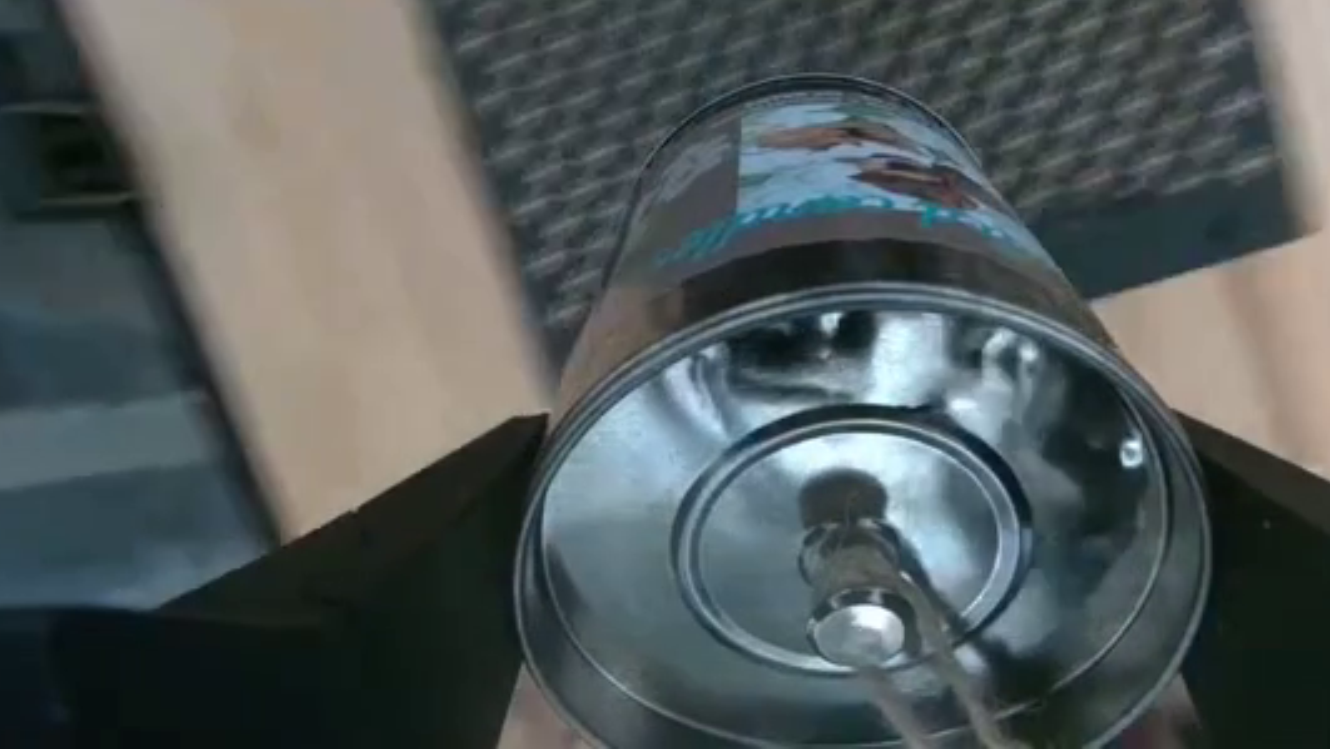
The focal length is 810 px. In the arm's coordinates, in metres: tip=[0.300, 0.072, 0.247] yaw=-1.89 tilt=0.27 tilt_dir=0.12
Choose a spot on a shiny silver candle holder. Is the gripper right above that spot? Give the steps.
Shiny silver candle holder: at (862, 484)
Spot straight below the gripper: (835, 441)
Offset right in the picture ≈ 0.003 m
Offset up in the picture ≈ 0.002 m
Picture right, in the arm's axes = (cos(yaw), sin(yaw)) = (cos(-1.89), sin(-1.89)) = (-0.314, -0.949)
Picture up, in the arm's axes = (-sin(yaw), cos(yaw)) = (0.949, -0.314)
Move = offset right * picture right + offset up * picture up = 0.003 * (-0.314, -0.949) + 0.002 * (0.949, -0.314) = (0.001, -0.003) m
Goal = tip + move = (0.300, 0.072) + (0.001, -0.003) = (0.301, 0.069) m
Length of the move = sqrt(0.001^2 + (-0.003)^2) = 0.003 m
Lined up (within 0.02 m)? 0.003 < 0.02, so yes
